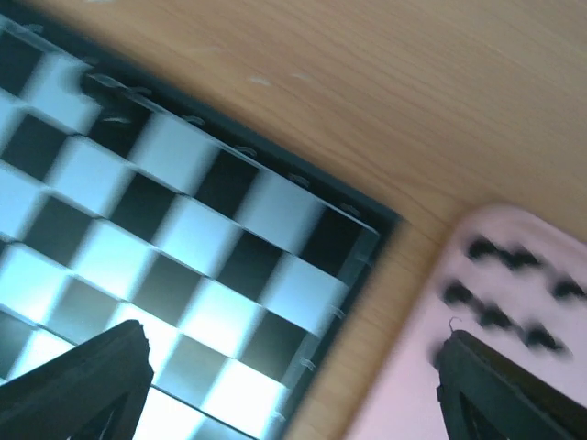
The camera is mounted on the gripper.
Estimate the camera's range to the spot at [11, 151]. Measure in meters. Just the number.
0.181
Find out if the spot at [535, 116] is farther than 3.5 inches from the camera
yep
